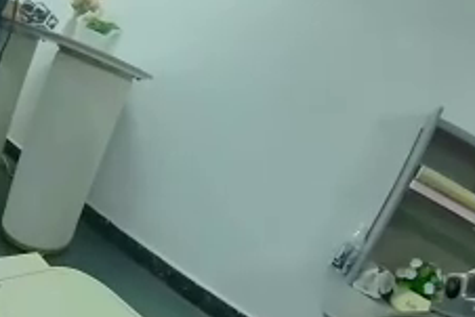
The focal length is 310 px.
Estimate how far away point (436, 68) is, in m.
0.938
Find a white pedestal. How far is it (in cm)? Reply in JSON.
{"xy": [80, 101], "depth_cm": 101.5}
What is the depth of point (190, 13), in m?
1.327
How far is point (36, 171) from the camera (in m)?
1.058
